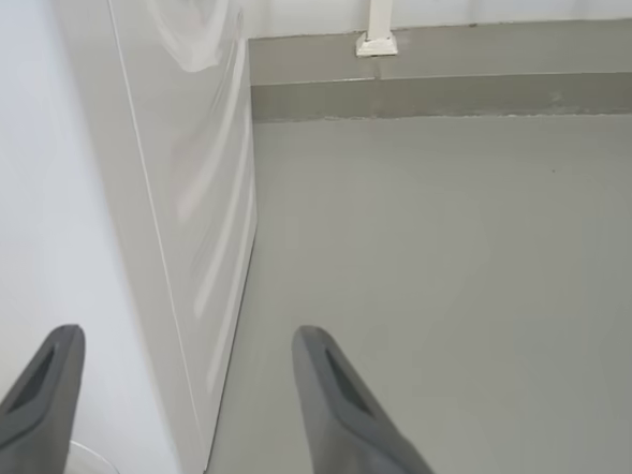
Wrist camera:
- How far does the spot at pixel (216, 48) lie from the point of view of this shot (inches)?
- 15.4 in
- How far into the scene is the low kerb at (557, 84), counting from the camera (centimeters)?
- 92.7 cm
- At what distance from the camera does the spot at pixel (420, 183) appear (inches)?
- 31.6 in
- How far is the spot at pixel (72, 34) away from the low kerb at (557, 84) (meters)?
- 0.886 m
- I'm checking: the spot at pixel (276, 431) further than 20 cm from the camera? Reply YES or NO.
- YES
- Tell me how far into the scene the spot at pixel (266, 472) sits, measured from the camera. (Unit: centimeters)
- 45.3 cm
